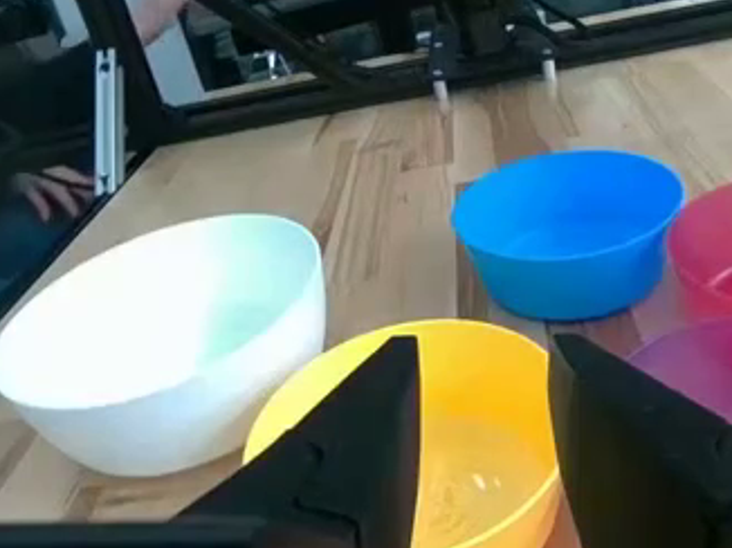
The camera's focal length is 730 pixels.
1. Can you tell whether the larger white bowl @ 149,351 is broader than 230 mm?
No
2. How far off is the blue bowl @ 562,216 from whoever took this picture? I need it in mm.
438 mm
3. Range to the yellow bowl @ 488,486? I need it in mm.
278 mm
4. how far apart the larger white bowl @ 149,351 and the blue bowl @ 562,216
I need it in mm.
248 mm
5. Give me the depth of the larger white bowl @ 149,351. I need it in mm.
396 mm
